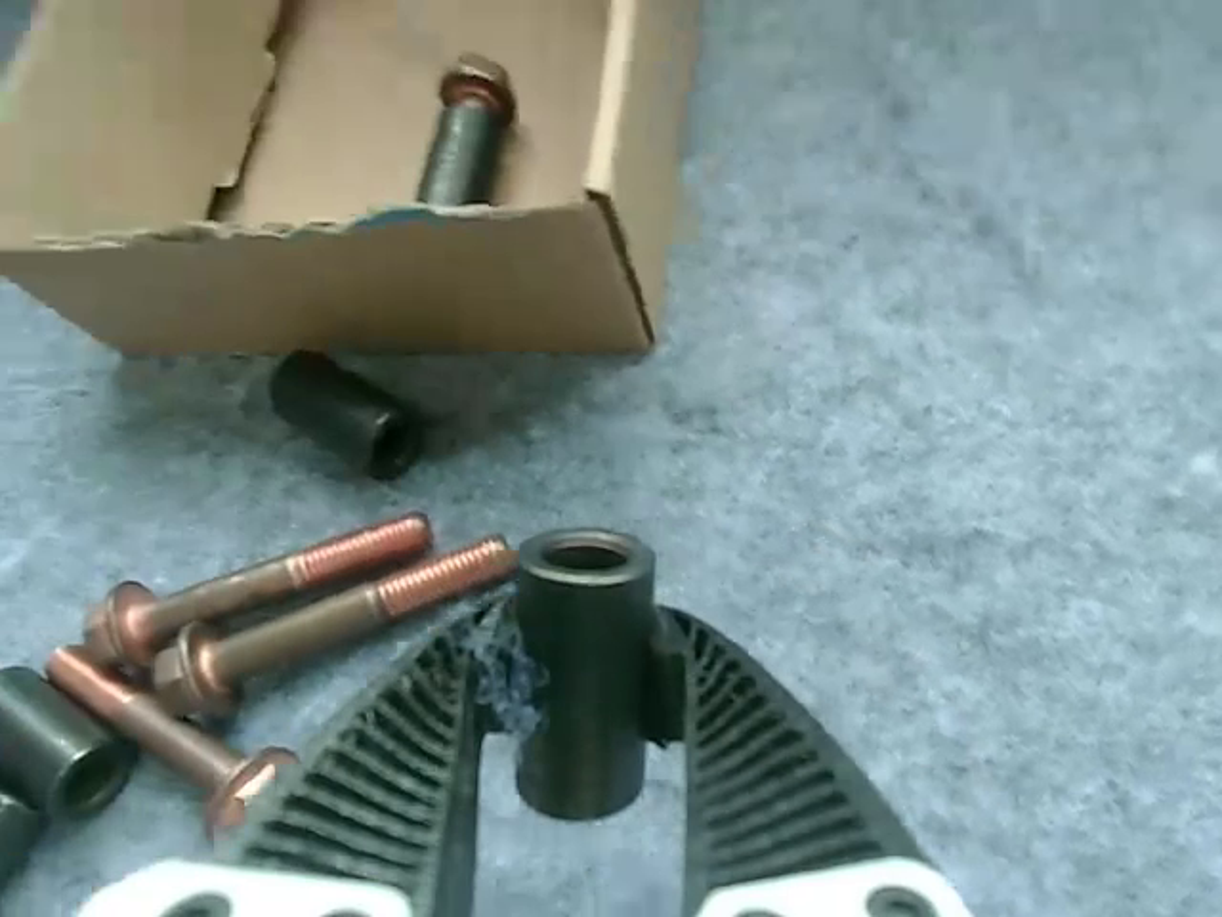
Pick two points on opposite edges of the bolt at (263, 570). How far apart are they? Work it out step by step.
True size ≈ 6.7 cm
Endpoints: (85, 645), (383, 521)
Size in the image = √((383 - 85)² + (645 - 521)²) = 323 px
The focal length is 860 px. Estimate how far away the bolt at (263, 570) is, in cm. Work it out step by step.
Distance = focal length · true size / size in the image = 860 · 6.7 / 323 = 17.8 cm
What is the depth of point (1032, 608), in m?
0.158
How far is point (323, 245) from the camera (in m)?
0.171
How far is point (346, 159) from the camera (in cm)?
24.4
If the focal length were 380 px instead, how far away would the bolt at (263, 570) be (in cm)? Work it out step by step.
Distance = focal length · true size / size in the image = 380 · 6.7 / 323 = 7.9 cm
